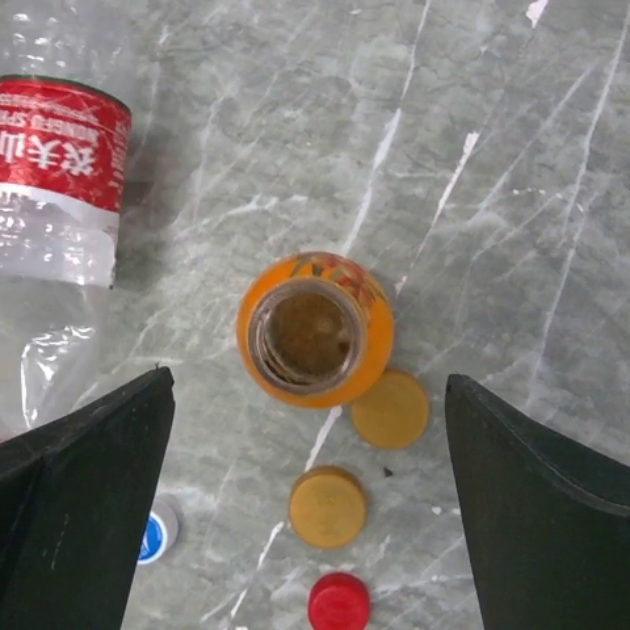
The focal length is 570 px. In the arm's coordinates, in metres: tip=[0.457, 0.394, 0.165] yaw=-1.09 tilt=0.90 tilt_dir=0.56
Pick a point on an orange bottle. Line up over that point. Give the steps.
Orange bottle: pixel (315, 322)
Going straight down, the gripper lands at: (323, 371)
Gap right in the image ~ -0.002 m
Gap up in the image ~ 0.017 m
Image right, in the arm's axes = (cos(yaw), sin(yaw)) = (cos(-1.09), sin(-1.09)) = (0.462, -0.887)
Image up, in the arm's axes = (-sin(yaw), cos(yaw)) = (0.887, 0.462)
Move = gap right * image right + gap up * image up = -0.002 * (0.462, -0.887) + 0.017 * (0.887, 0.462) = (0.014, 0.010) m
New position = tip + move = (0.457, 0.394) + (0.014, 0.010) = (0.471, 0.404) m
Length of the move = sqrt(0.014**2 + 0.010**2) = 0.017 m
Already lined up (within 0.02 m)? 0.017 < 0.02, so yes
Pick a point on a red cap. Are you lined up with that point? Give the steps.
Red cap: pixel (339, 597)
Going straight down, the gripper lands at: (323, 371)
Gap right in the image ~ -0.003 m
Gap up in the image ~ -0.122 m
Image right, in the arm's axes = (cos(yaw), sin(yaw)) = (cos(-1.09), sin(-1.09)) = (0.462, -0.887)
Image up, in the arm's axes = (-sin(yaw), cos(yaw)) = (0.887, 0.462)
Move = gap right * image right + gap up * image up = -0.003 * (0.462, -0.887) + (-0.122) * (0.887, 0.462) = (-0.110, -0.054) m
New position = tip + move = (0.457, 0.394) + (-0.110, -0.054) = (0.347, 0.340) m
Length of the move = sqrt((-0.110)**2 + (-0.054)**2) = 0.123 m
Lined up (within 0.02 m)? 0.123 >= 0.02, so no
